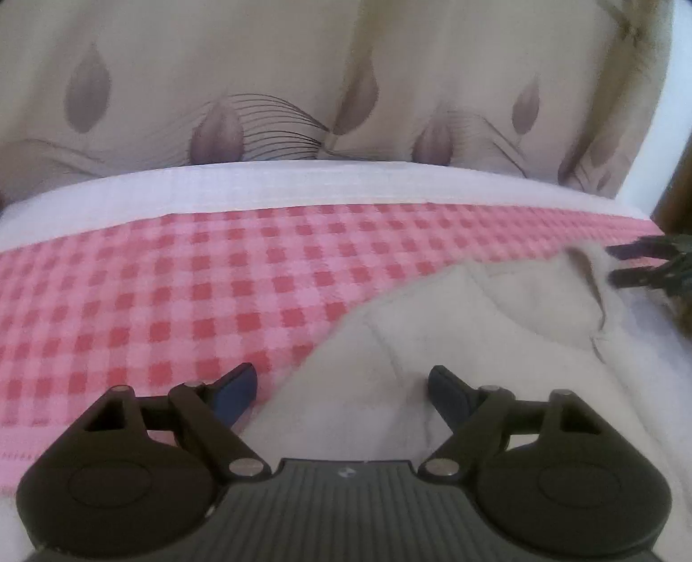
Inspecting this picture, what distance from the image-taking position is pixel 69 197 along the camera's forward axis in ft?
0.61

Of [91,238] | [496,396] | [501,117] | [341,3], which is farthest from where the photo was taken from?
[501,117]

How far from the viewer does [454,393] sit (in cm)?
11.5

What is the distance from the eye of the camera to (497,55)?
316mm

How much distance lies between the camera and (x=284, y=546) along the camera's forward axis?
0.04 metres

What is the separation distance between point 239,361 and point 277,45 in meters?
0.29

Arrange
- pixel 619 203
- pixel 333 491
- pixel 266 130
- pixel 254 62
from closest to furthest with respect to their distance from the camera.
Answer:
pixel 333 491
pixel 254 62
pixel 266 130
pixel 619 203

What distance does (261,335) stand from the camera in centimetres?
14.2

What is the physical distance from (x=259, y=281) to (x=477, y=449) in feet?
0.42

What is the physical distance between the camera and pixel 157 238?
170 mm

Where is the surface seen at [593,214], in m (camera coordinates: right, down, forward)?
(0.341, -0.094, 0.360)

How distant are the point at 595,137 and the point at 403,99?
367 millimetres

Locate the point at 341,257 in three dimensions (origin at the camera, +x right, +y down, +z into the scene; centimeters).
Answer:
(-0.3, -1.3, 18.9)

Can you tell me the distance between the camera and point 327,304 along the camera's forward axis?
16.2 centimetres

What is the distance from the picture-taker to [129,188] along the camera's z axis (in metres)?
0.20

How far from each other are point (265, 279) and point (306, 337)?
0.131 ft

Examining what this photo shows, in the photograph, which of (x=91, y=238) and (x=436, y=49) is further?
(x=436, y=49)

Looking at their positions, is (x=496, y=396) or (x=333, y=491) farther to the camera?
(x=496, y=396)

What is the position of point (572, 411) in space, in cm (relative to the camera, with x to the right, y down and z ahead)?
(6.7, 3.8, 7.6)

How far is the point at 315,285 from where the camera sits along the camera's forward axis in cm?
17.0

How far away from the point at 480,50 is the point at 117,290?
1.421ft

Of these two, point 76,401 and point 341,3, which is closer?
point 76,401

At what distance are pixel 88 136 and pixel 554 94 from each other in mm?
615
